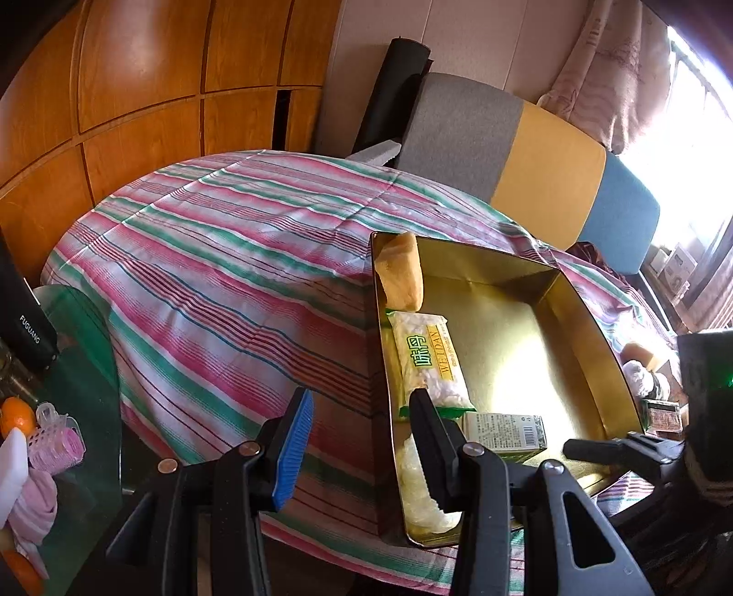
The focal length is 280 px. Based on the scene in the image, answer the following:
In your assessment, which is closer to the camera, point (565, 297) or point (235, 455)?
point (235, 455)

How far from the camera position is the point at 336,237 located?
0.34 meters

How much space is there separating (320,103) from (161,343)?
1338 mm

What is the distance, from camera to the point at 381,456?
0.16m

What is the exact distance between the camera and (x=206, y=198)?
1.241ft

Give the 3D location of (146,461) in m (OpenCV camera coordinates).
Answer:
(-0.158, 0.105, 0.143)

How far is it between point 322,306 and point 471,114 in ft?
3.10

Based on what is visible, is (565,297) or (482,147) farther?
(482,147)

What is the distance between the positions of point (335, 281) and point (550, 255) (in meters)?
0.39

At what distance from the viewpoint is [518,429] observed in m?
0.16

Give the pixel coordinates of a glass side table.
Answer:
[78,367]

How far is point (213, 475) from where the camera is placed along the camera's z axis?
6.6 cm

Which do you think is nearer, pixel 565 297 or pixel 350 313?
pixel 350 313

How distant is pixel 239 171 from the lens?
46.3 cm

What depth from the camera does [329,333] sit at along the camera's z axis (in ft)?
0.79

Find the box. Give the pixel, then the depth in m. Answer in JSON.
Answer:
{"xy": [504, 431], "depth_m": 0.161}

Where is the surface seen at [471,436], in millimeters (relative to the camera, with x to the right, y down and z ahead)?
(71, 75, 158)

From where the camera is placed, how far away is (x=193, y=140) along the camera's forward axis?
0.57 m

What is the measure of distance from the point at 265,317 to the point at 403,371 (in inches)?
5.02
